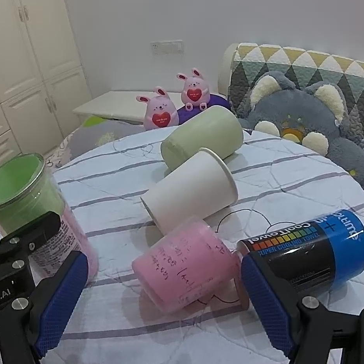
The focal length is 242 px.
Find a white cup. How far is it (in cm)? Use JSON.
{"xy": [191, 194], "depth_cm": 24.2}
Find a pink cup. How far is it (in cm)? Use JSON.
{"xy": [187, 269], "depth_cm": 17.3}
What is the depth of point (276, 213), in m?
0.261
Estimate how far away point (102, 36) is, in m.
1.493
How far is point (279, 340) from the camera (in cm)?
6.9
